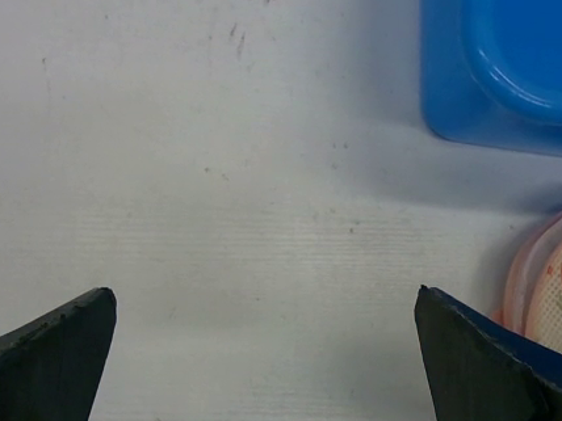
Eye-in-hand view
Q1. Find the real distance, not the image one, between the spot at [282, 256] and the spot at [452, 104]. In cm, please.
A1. I'd say 14.1 cm.

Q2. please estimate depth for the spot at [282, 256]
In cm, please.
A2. 32.6 cm or so.

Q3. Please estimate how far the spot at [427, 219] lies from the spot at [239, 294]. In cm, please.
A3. About 13.6 cm apart.

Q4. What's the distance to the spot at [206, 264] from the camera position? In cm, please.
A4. Around 31.8 cm.

